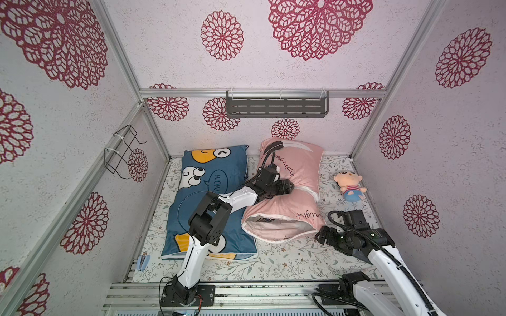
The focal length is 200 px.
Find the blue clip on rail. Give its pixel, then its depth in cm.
(143, 261), 82.1 cm
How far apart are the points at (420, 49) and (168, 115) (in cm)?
116.8
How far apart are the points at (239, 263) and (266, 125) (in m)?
0.736
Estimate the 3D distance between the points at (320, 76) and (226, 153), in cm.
61.0
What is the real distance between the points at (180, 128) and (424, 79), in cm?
115.0
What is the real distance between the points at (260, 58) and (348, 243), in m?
0.808
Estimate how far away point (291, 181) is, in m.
0.949
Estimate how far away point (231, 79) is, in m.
0.917
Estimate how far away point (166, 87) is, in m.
0.939
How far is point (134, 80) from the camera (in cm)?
88.1
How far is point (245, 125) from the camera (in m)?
1.125
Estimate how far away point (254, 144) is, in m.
1.218
